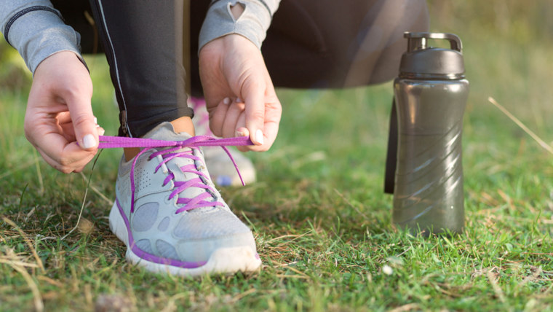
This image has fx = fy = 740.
- the bottle cap at 432,57 - width: 7.0 centimetres.
- larger camera distance the sneaker sole at 209,267 or the bottle cap at 432,57: The bottle cap.
